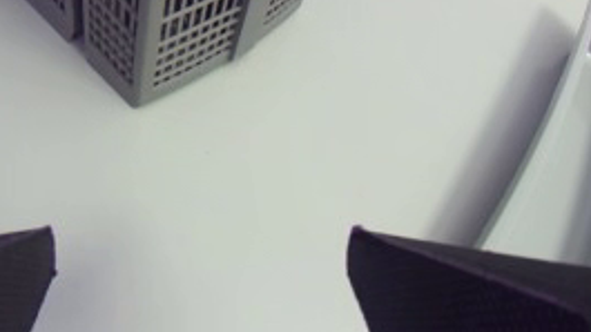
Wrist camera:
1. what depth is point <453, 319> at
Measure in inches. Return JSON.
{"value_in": 2.9}
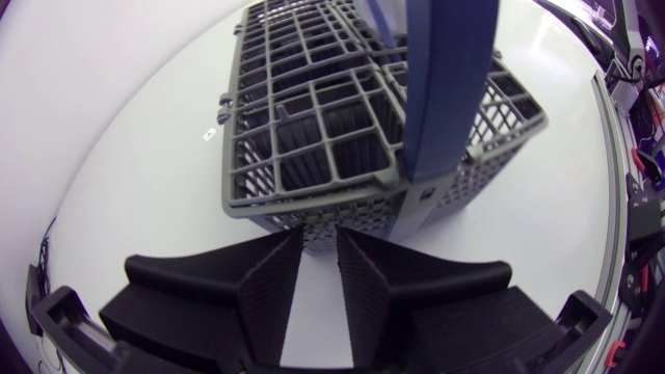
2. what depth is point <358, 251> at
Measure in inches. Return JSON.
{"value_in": 2.8}
